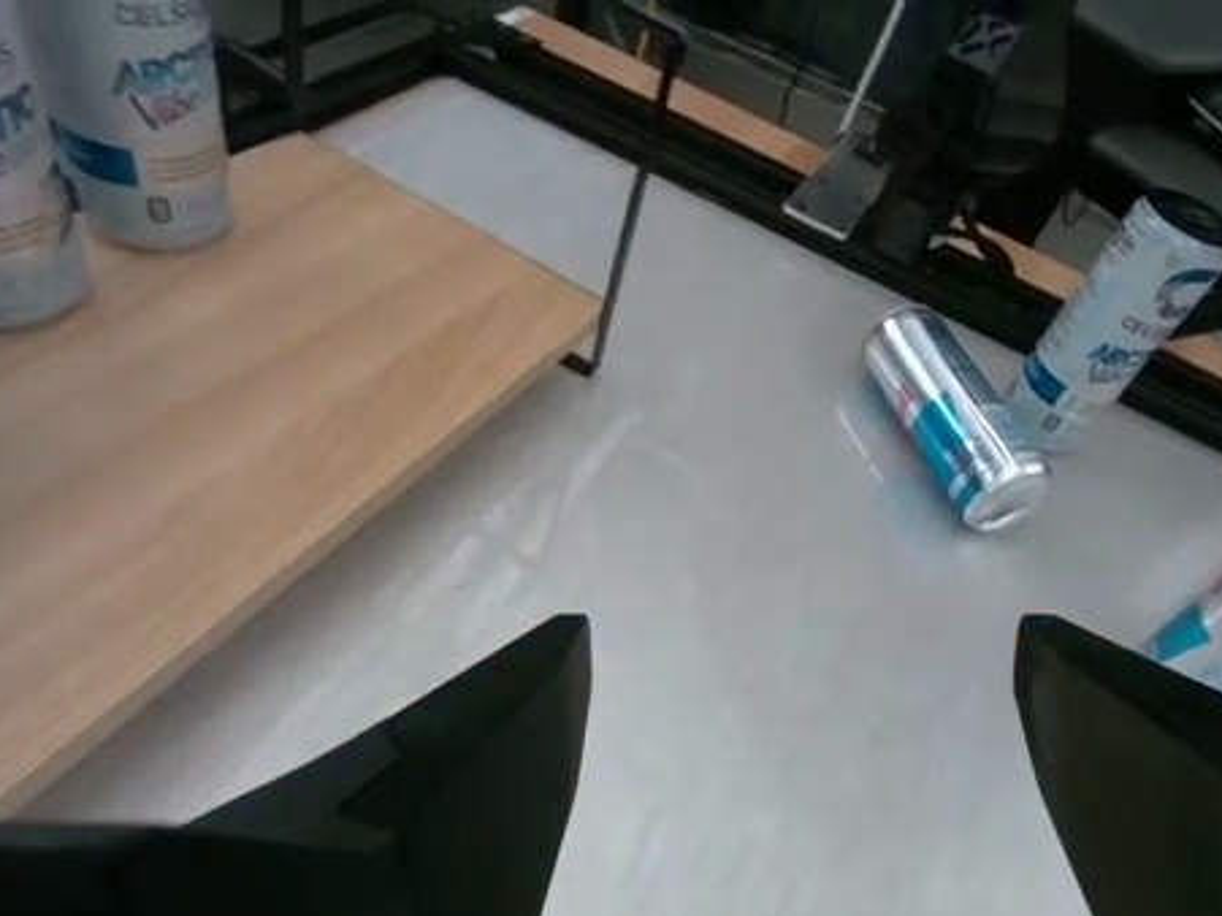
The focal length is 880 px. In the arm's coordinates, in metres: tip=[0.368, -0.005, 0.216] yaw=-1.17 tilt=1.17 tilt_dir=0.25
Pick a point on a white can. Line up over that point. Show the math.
White can: pixel (128, 52)
Spot straight below the gripper: below the image
Offset right in the image ~ -0.203 m
Offset up in the image ~ 0.263 m
Image right, in the arm's axes = (cos(yaw), sin(yaw)) = (cos(-1.17), sin(-1.17)) = (0.390, -0.921)
Image up, in the arm's axes = (-sin(yaw), cos(yaw)) = (0.921, 0.390)
Move = offset right * image right + offset up * image up = -0.203 * (0.390, -0.921) + 0.263 * (0.921, 0.390) = (0.163, 0.290) m
Target = tip + move = (0.368, -0.005) + (0.163, 0.290) = (0.531, 0.285) m
Length of the move = sqrt(0.163**2 + 0.290**2) = 0.333 m
Lined up to begin with (within 0.02 m)? 0.333 >= 0.02, so no
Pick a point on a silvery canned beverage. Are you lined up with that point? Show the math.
Silvery canned beverage: pixel (1163, 258)
Spot straight below the gripper: below the image
Offset right in the image ~ 0.253 m
Offset up in the image ~ 0.343 m
Image right, in the arm's axes = (cos(yaw), sin(yaw)) = (cos(-1.17), sin(-1.17)) = (0.390, -0.921)
Image up, in the arm's axes = (-sin(yaw), cos(yaw)) = (0.921, 0.390)
Move = offset right * image right + offset up * image up = 0.253 * (0.390, -0.921) + 0.343 * (0.921, 0.390) = (0.415, -0.099) m
Target = tip + move = (0.368, -0.005) + (0.415, -0.099) = (0.783, -0.104) m
Length of the move = sqrt(0.415**2 + (-0.099)**2) = 0.427 m
Lined up (within 0.02 m)? 0.427 >= 0.02, so no
